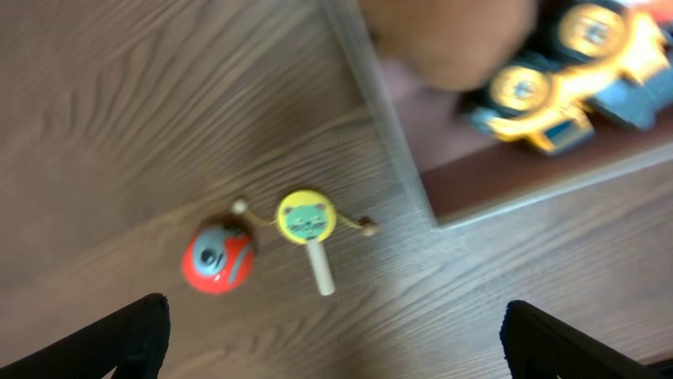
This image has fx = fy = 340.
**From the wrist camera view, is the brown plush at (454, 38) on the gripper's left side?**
No.

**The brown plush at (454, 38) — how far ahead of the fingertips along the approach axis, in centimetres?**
11.6

